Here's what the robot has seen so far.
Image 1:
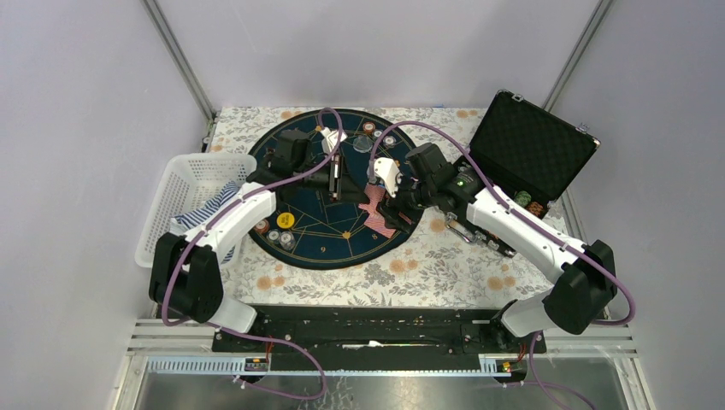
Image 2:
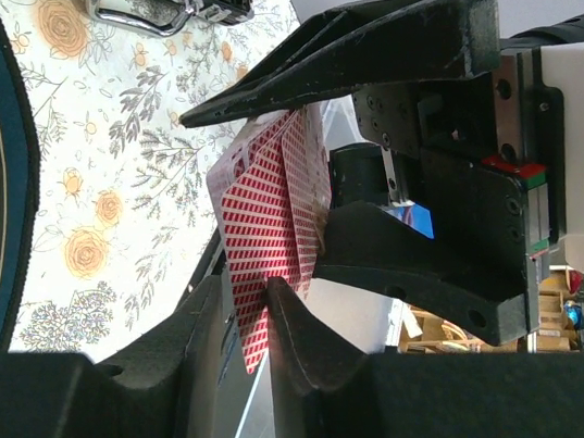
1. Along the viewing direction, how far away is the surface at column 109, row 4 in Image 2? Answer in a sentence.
The camera is separated from the surface at column 109, row 4 in Image 2 by 37.6cm.
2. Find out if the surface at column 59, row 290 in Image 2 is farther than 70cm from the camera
nope
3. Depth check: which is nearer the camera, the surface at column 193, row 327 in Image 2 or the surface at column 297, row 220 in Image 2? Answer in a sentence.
Of the surface at column 297, row 220 in Image 2 and the surface at column 193, row 327 in Image 2, the one nearer the lens is the surface at column 193, row 327 in Image 2.
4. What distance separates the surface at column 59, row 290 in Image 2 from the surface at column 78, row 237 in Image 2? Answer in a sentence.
In the real scene, the surface at column 59, row 290 in Image 2 and the surface at column 78, row 237 in Image 2 are separated by 4.2cm, point to point.
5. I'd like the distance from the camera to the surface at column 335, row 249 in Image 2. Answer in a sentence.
The surface at column 335, row 249 in Image 2 is at a depth of 20.4cm.
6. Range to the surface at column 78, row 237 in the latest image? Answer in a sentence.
From the lens, the surface at column 78, row 237 in the latest image is about 33.9cm away.
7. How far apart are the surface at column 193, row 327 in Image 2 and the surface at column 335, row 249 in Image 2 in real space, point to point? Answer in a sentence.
The segment joining the surface at column 193, row 327 in Image 2 and the surface at column 335, row 249 in Image 2 has a length of 11.6cm.
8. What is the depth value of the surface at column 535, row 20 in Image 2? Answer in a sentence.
Looking through the camera, the surface at column 535, row 20 in Image 2 is about 67.3cm away.
